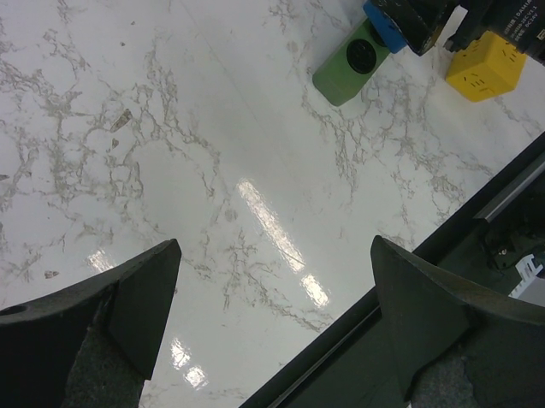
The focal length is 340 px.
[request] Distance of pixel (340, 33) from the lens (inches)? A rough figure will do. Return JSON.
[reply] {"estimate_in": 15}
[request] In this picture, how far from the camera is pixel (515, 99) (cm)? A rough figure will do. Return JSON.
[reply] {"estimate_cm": 47}
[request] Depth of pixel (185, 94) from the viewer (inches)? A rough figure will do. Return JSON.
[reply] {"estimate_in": 13}
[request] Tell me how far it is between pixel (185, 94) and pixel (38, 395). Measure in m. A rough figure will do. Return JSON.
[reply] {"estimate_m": 0.30}
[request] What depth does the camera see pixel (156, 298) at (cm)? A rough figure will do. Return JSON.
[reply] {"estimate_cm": 12}
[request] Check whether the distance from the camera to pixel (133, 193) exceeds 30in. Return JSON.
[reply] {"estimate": false}
